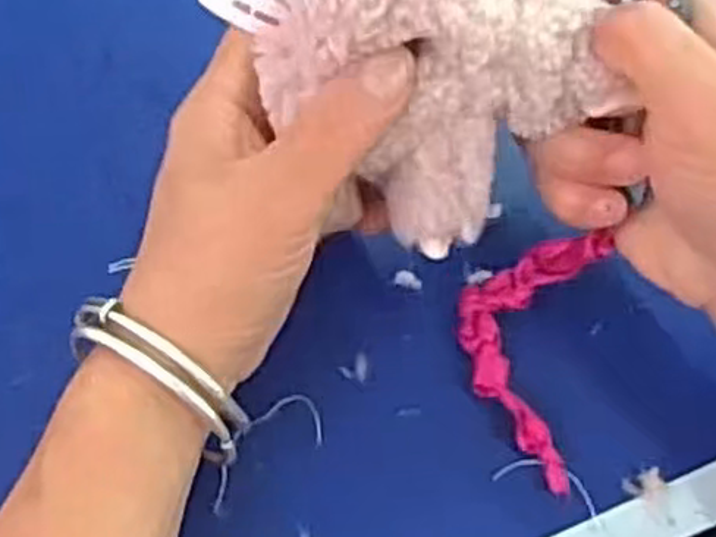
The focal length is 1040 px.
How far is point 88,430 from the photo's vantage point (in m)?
0.31

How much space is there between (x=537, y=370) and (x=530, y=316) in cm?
2.2

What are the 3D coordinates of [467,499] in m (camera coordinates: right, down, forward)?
(0.038, 0.081, 0.366)

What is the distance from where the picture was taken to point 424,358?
0.38 m

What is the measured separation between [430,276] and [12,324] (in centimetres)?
15.5

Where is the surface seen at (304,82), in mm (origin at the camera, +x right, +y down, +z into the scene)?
(-16, -55, 311)

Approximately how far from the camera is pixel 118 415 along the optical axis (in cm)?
31.1

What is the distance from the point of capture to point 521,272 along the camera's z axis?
14.93 inches

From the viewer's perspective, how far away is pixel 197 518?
35.4 centimetres

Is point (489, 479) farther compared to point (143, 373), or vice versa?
point (489, 479)

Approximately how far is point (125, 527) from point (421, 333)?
0.13 metres

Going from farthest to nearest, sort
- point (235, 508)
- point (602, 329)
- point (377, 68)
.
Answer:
point (602, 329) → point (235, 508) → point (377, 68)

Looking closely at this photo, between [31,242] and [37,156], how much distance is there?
4.0 cm

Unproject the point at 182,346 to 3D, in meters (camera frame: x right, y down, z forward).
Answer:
(-0.053, 0.024, 0.314)

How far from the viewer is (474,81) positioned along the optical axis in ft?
1.00

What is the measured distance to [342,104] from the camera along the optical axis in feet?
0.99

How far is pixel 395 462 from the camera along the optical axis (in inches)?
14.52

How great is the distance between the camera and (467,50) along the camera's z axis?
29.4cm

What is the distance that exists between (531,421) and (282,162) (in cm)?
13.9

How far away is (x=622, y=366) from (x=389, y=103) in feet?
0.49

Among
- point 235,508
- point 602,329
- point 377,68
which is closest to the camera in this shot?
point 377,68

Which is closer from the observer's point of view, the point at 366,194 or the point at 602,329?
the point at 366,194

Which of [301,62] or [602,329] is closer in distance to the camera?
[301,62]
